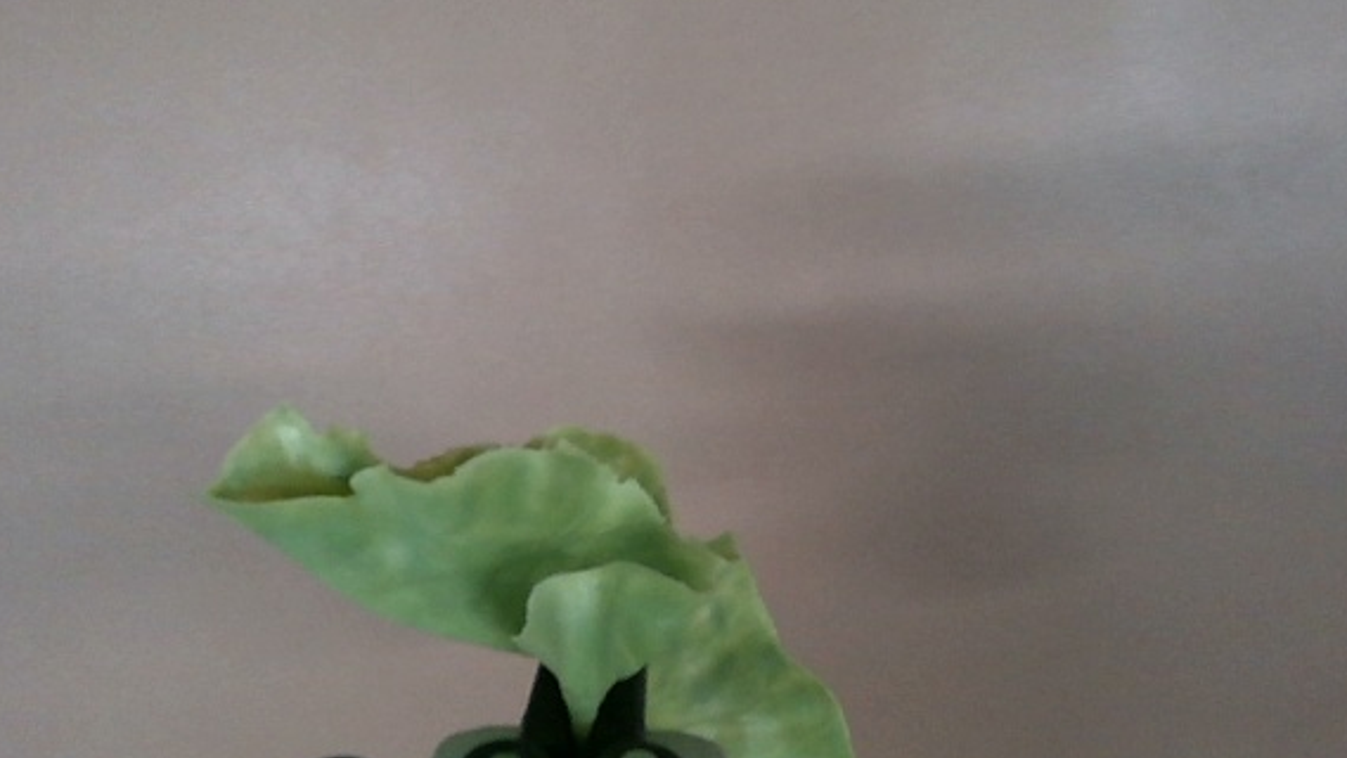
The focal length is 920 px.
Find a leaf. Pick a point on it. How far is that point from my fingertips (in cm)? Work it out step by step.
Where the fingertips would meet: pixel (593, 719), depth ≈ 16.4 cm
Leaf: pixel (524, 564), depth ≈ 13.2 cm
Forward = object depth − fingertip depth = 13.2 − 16.4 = -3.2 cm
Right of the fingertips ≈ -0.8 cm
Down from the fingertips ≈ -3.5 cm
Total distance = √(forward² + right² + down²) = √((-3.2)² + (-0.8)² + (-3.5)²) = 4.8 cm
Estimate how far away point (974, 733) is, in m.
0.383
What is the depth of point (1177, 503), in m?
0.365
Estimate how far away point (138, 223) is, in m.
0.352
